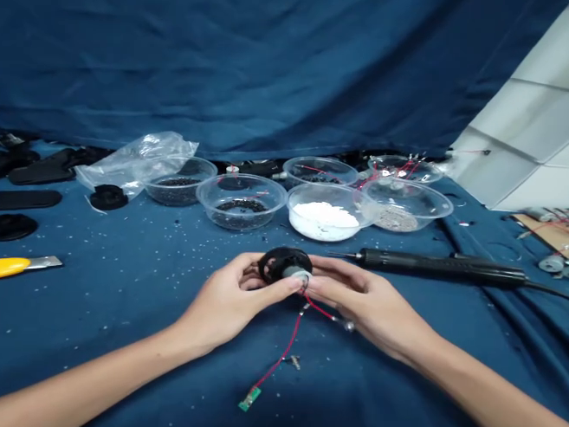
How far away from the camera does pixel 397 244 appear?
1.480ft

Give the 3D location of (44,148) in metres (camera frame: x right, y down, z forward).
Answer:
(-0.569, -0.207, 0.588)

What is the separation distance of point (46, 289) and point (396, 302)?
373 millimetres

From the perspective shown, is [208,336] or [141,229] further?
[141,229]

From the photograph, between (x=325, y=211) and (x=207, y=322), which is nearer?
(x=207, y=322)

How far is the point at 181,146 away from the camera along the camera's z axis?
52.2cm

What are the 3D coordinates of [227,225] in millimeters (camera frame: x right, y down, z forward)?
(-90, 26, 422)

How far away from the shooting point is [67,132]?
51.9 cm

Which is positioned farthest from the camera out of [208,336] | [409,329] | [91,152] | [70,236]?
[91,152]

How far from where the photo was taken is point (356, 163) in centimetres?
70.2

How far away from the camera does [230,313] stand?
219mm

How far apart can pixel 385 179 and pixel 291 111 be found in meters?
0.249

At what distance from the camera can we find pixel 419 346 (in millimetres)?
228

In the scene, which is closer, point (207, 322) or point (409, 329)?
point (207, 322)

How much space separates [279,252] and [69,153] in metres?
0.506

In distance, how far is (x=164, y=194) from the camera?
445 mm

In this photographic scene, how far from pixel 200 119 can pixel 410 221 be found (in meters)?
0.454

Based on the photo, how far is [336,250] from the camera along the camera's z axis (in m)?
0.408

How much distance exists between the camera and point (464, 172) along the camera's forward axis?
0.674 m

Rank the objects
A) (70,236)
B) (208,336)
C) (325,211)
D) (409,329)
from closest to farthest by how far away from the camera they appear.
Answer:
(208,336)
(409,329)
(70,236)
(325,211)

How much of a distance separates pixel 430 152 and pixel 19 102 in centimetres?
84.5

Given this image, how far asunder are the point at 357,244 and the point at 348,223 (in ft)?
0.149

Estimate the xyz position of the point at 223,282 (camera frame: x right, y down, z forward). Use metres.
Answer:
(-0.055, 0.083, 0.238)
